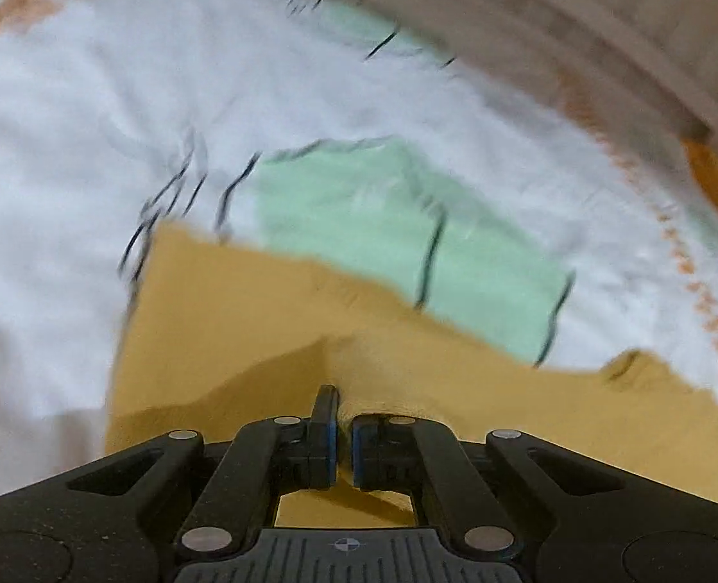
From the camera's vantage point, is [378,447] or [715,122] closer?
[378,447]

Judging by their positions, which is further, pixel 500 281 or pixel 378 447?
pixel 500 281

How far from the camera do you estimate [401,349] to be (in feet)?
0.746

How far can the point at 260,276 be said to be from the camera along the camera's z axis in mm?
221

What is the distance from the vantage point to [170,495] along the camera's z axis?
7.2cm

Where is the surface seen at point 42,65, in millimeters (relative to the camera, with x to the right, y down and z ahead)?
(-232, -167, 266)

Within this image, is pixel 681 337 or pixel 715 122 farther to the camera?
pixel 715 122

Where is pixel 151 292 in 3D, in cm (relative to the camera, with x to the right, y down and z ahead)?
(-8.1, 0.0, 17.6)

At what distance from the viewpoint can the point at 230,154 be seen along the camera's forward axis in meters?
0.292

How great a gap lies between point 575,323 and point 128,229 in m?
0.282

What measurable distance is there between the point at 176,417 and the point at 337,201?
181mm

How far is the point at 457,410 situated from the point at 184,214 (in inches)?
6.62

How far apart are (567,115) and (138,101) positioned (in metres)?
0.689

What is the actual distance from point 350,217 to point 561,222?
22.5 centimetres

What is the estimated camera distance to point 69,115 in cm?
24.6

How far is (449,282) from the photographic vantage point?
294 mm

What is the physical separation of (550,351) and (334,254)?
0.147 m

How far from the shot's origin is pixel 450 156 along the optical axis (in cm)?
41.1

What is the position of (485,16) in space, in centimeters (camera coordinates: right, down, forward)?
(26.1, -56.0, 83.6)

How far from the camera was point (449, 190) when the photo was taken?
0.369 meters

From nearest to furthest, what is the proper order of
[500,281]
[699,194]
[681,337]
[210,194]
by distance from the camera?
[210,194]
[500,281]
[681,337]
[699,194]

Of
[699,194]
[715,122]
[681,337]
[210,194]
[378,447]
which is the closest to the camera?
[378,447]

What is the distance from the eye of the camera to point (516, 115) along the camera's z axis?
1.884 feet
